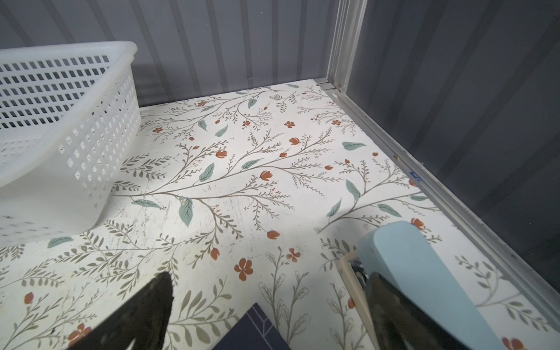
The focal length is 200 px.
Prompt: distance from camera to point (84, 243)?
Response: ~19.3cm

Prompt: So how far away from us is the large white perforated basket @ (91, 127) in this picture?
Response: ~18.1cm

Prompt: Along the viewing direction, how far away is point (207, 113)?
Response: ~34.6cm

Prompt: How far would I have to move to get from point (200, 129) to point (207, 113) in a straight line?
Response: ~4.5cm

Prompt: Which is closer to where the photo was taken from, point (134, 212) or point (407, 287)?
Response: point (407, 287)

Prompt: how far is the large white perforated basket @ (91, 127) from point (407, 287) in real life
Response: ~27.0cm

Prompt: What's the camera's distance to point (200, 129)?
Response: ~31.5cm

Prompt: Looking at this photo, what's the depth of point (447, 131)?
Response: ~27.4cm

